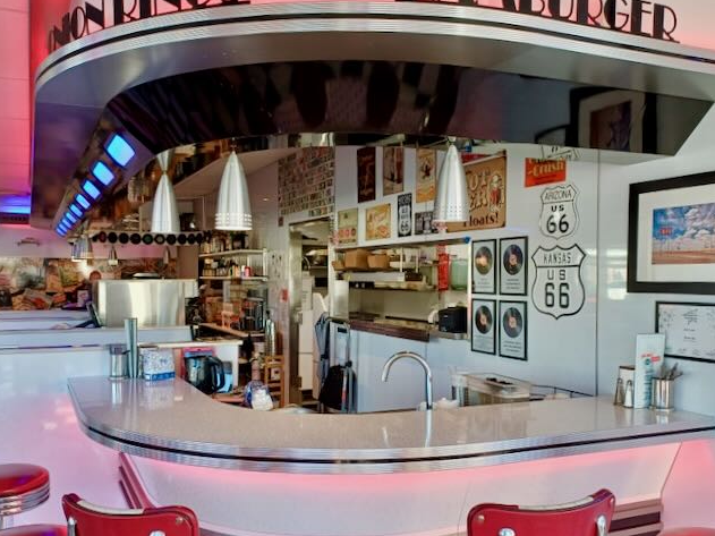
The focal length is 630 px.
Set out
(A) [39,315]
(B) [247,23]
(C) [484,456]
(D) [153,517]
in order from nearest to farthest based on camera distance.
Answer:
1. (D) [153,517]
2. (B) [247,23]
3. (C) [484,456]
4. (A) [39,315]

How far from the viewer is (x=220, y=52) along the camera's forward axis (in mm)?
2114

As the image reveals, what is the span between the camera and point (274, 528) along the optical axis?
237 centimetres

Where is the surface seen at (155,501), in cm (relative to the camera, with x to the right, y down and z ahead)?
(-89, 103, 277)

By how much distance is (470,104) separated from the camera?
246cm

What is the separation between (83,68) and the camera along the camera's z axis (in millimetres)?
2307

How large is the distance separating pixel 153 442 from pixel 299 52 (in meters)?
1.47

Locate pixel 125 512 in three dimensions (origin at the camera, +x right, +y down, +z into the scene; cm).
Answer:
(-60, 63, 161)

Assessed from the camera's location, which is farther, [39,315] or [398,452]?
[39,315]

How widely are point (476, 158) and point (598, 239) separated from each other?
136cm

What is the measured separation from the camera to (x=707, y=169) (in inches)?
115

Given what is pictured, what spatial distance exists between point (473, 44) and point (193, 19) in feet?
2.95

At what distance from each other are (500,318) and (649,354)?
54.8 inches

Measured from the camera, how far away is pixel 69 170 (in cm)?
475

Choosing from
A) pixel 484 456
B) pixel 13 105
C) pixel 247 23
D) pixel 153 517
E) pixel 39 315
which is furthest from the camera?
pixel 39 315

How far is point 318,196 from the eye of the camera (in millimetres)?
7337

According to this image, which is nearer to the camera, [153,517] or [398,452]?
[153,517]

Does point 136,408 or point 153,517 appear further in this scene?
point 136,408

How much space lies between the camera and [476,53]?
2.15 metres

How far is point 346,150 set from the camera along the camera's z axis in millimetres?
6757

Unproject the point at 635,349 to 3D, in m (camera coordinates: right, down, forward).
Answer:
(1.42, 0.42, 3.23)

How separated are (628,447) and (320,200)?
5173 millimetres

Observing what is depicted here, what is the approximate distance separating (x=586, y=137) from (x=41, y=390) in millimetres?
3273
